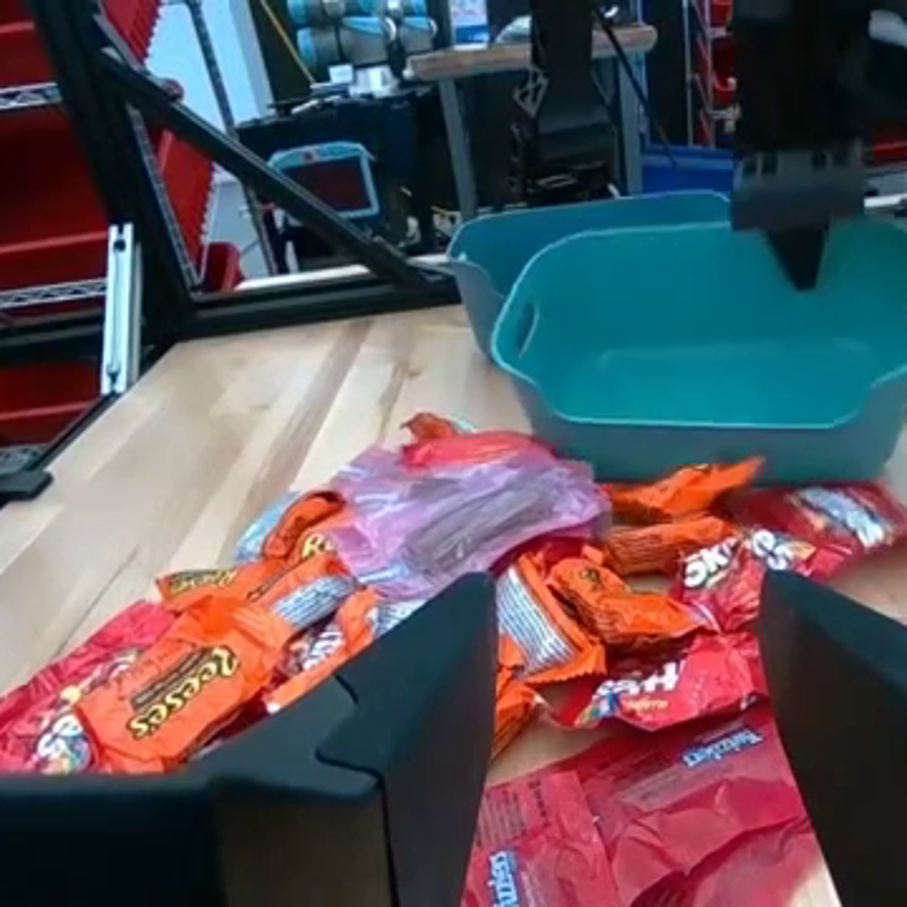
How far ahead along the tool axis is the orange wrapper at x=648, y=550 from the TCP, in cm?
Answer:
About 19.7 centimeters.
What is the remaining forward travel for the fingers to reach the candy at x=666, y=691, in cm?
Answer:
About 12.8 centimeters.
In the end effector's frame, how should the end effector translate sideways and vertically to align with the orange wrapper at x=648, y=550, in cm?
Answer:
Right: 2.5 centimeters, then down: 9.2 centimeters.
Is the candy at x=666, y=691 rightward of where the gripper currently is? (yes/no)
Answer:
Yes.
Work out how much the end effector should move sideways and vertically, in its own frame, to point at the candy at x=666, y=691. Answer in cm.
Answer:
Right: 2.5 centimeters, then down: 10.9 centimeters.
